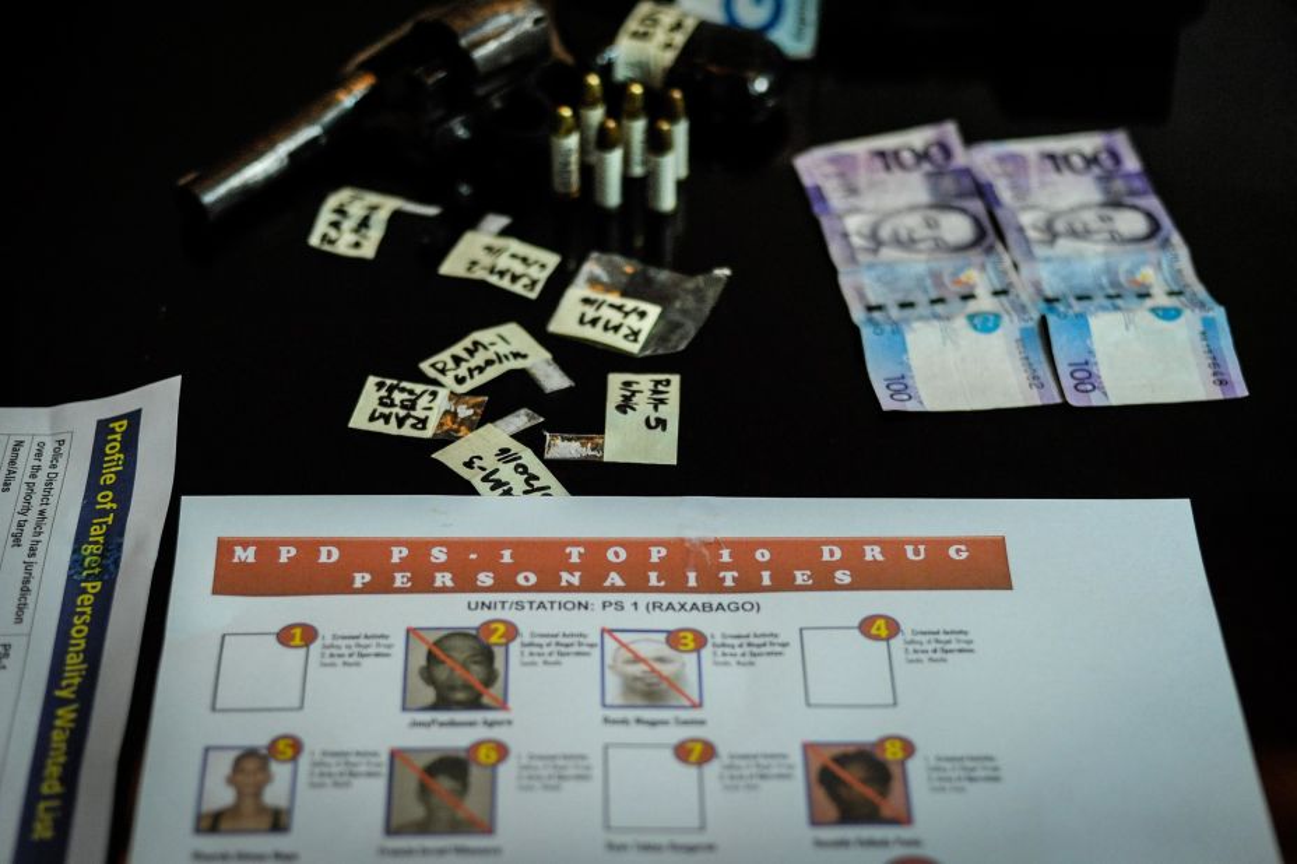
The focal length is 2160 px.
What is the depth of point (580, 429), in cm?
73.9
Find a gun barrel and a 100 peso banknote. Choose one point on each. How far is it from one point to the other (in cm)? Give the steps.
Gun barrel: pixel (276, 150), depth ≈ 82.2 cm
100 peso banknote: pixel (925, 274), depth ≈ 80.2 cm
Difference in the image plane ≈ 24.9 cm
Depth difference = 82.2 − 80.2 = 2.0 cm
Total distance = √(difference in the image plane² + depth difference²) = √(24.9² + 2.0²) = 25.0 cm
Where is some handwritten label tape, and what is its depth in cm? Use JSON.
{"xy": [484, 357], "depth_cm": 76.5}
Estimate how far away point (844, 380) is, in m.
0.761
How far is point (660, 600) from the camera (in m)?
0.686
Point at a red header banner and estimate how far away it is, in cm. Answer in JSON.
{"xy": [604, 565], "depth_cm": 69.5}
